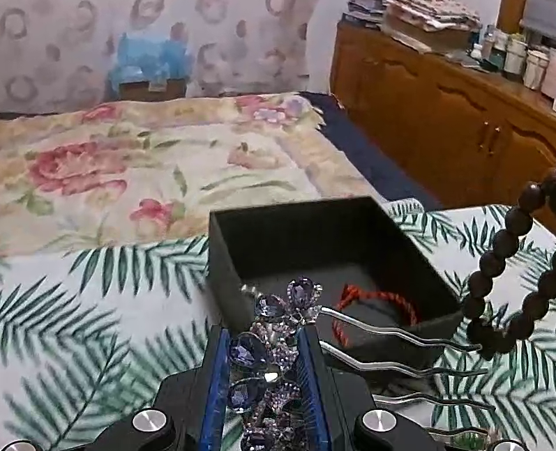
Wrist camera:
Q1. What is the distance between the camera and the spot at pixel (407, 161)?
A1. 181.3 centimetres

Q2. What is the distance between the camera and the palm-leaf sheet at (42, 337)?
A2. 24.5 centimetres

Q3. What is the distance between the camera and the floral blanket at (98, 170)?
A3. 98.6 centimetres

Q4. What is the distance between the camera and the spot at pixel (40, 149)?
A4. 104.8 centimetres

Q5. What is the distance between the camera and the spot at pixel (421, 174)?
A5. 174.5 centimetres

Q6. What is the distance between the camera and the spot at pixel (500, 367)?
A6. 27.4 centimetres

